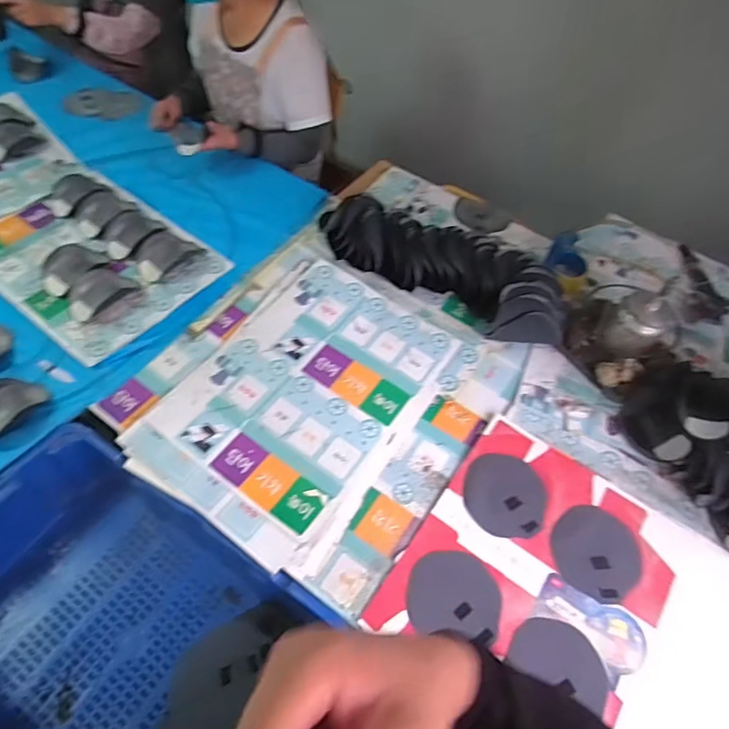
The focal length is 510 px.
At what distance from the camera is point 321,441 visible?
0.98 m

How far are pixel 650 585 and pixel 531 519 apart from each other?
0.754 feet

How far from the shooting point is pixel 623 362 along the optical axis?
109.5 cm

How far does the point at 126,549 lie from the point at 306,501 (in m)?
0.40

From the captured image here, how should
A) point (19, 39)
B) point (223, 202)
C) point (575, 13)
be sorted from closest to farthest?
point (223, 202), point (575, 13), point (19, 39)

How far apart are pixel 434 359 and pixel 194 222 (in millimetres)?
724

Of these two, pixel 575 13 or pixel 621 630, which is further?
pixel 575 13

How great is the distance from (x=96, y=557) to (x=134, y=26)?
1.77m

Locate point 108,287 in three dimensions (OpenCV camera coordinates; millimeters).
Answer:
(-583, -176, 1169)

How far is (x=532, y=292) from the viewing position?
3.597ft

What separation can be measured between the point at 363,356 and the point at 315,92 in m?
0.91

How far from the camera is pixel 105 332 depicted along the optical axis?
43.51 inches

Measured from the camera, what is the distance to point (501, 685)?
0.30 meters

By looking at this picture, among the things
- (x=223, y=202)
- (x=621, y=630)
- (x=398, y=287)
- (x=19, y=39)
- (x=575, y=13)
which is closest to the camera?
(x=621, y=630)

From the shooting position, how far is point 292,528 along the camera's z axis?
87.7cm

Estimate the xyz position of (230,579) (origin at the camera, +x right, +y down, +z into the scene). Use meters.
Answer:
(-0.258, 0.412, 0.986)

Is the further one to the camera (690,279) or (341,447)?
(690,279)

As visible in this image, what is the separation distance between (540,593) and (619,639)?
135 millimetres

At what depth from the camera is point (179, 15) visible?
2.00m

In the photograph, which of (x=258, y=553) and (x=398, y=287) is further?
(x=398, y=287)

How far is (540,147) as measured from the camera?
1720mm

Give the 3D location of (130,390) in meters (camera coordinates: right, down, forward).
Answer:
(-0.471, 0.051, 1.034)

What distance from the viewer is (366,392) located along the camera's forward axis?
104.3 centimetres
